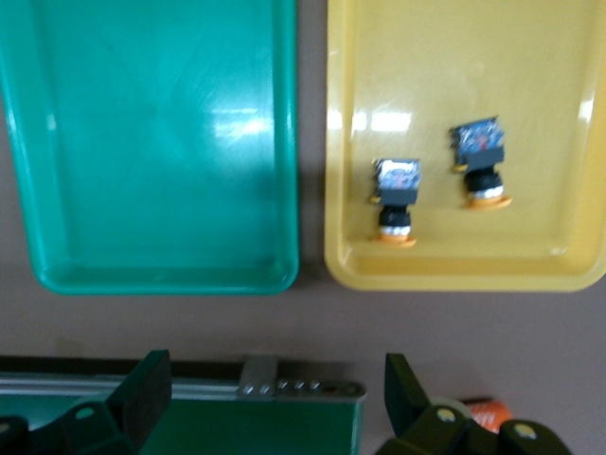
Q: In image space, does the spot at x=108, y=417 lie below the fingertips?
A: yes
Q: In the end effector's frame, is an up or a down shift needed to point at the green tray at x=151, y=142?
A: up
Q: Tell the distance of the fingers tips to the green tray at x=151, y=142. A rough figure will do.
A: 26 cm
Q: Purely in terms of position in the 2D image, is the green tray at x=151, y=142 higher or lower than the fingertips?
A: higher
